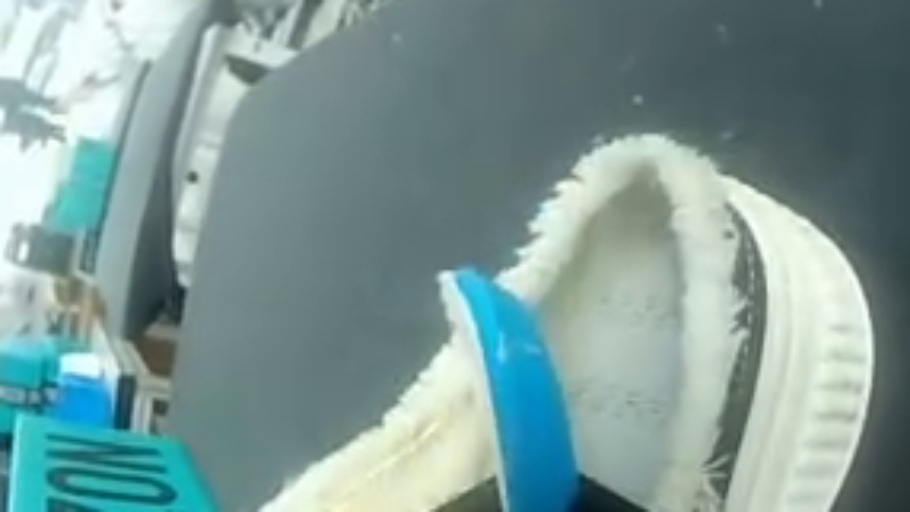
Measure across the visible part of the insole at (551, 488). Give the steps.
Real span ≈ 1.3 cm
Edges: (499, 498), (581, 484)
Span in pixels = sqrt((581 - 499)^2 + (498 - 484)^2) = 83 px
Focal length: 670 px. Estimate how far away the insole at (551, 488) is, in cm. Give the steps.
Distance from the camera = focal length * real span / span in pixels = 670 * 1.3 / 83 = 10.5 cm
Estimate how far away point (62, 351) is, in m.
1.495
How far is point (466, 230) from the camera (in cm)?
25.6
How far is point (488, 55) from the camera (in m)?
0.275
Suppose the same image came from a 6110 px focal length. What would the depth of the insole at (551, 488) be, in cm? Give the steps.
Distance from the camera = focal length * real span / span in pixels = 6110 * 1.3 / 83 = 95.7 cm
